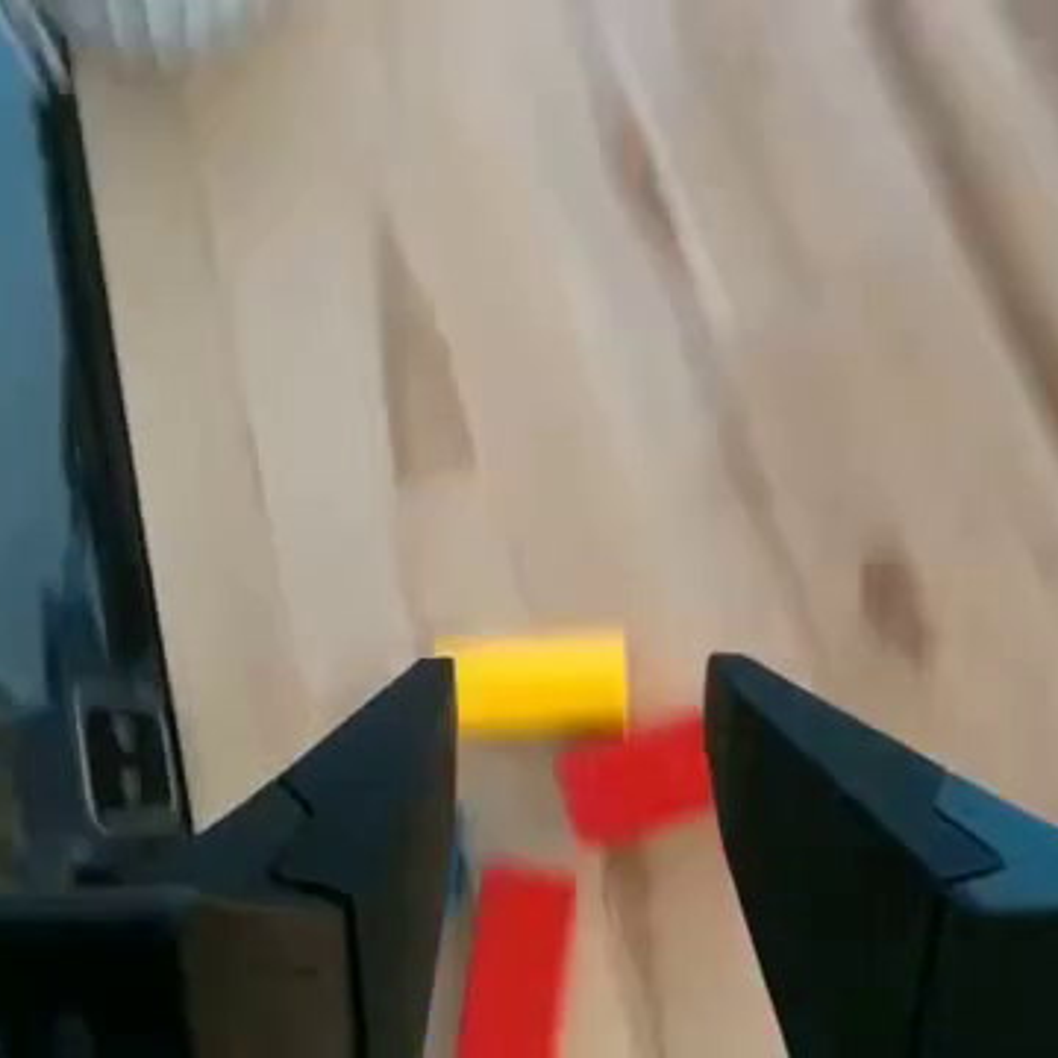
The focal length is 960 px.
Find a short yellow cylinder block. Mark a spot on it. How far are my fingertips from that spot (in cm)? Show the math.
Where the fingertips would meet: pixel (591, 695), depth ≈ 10.9 cm
Short yellow cylinder block: pixel (536, 680), depth ≈ 29.5 cm
Forward = object depth - fingertip depth = 29.5 - 10.9 = 18.6 cm
Right of the fingertips ≈ 0.1 cm
Down from the fingertips ≈ 2.7 cm
Total distance = √(forward² + right² + down²) = √(18.6² + 0.1² + 2.7²) = 18.8 cm
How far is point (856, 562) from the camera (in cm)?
31.0
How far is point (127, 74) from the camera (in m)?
0.429
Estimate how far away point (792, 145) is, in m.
0.349
